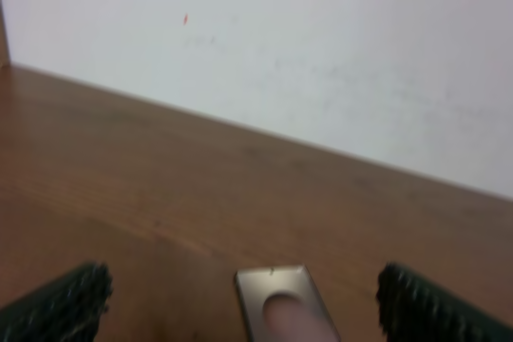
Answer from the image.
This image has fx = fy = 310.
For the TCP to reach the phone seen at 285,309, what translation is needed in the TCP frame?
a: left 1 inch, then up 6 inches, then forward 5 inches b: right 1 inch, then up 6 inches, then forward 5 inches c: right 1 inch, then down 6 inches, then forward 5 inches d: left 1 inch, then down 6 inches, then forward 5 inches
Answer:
c: right 1 inch, then down 6 inches, then forward 5 inches
